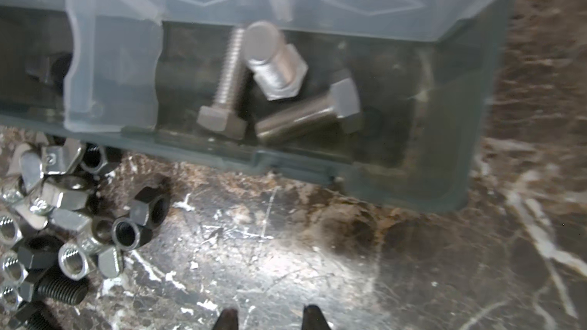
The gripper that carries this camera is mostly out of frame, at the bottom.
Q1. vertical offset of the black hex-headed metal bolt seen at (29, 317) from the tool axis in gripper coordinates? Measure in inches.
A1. It's 3.2 in down in the gripper's frame.

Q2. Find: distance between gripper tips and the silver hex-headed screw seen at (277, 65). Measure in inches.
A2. 3.5 in in a straight line.

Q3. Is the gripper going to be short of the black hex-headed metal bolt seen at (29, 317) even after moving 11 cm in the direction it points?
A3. No

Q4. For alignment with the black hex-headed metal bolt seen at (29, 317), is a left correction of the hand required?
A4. Yes

